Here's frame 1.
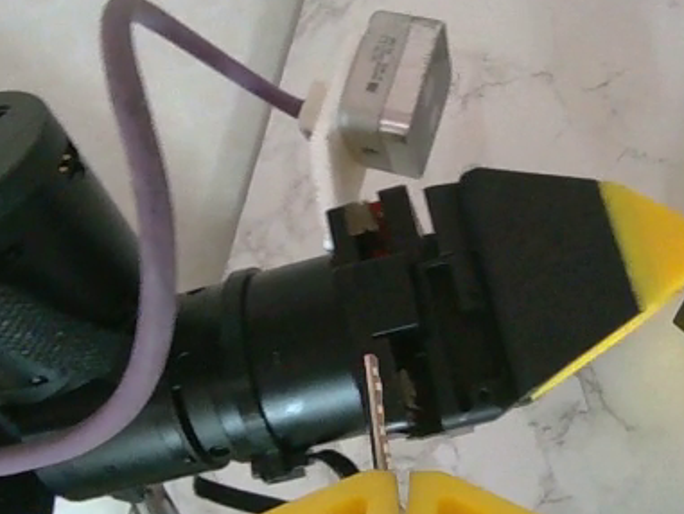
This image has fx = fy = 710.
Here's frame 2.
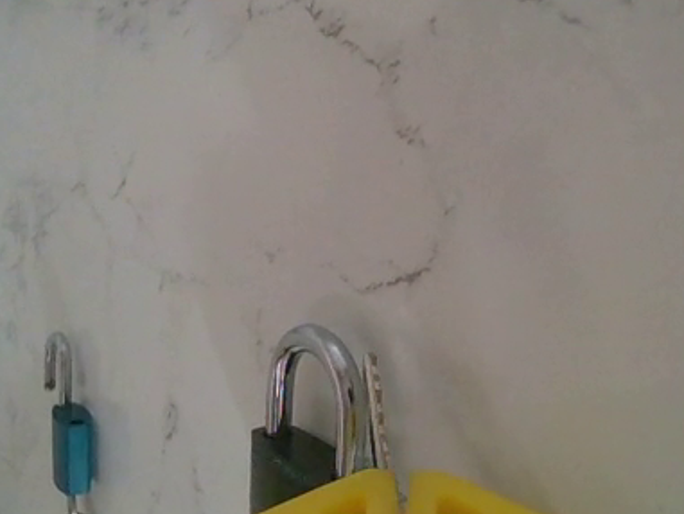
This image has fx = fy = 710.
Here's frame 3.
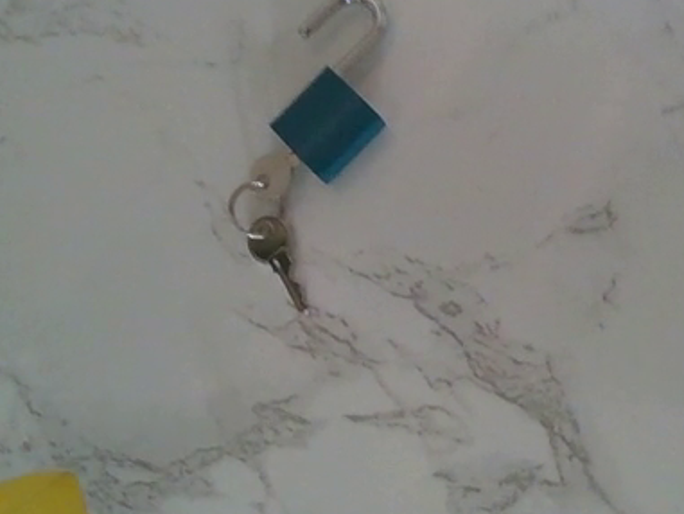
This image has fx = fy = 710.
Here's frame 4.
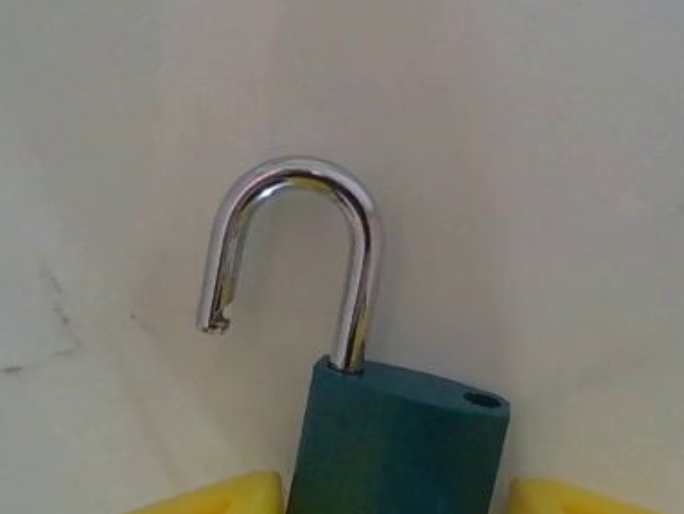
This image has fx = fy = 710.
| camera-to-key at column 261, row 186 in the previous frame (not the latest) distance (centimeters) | 20.8 |
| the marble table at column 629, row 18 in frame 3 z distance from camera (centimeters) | 18.7 |
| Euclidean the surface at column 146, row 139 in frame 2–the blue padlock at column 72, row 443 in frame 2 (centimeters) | 11.0 |
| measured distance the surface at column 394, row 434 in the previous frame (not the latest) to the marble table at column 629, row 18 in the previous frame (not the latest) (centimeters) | 13.1 |
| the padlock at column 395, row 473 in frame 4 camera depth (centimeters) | 8.4 |
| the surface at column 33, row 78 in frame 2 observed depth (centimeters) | 29.2 |
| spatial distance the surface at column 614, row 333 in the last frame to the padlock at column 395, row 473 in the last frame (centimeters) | 3.3 |
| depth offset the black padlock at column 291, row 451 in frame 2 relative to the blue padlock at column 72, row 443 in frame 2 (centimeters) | -11.4 |
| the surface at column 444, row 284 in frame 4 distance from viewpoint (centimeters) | 9.1 |
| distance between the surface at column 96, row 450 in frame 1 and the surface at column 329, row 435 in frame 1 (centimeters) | 6.5 |
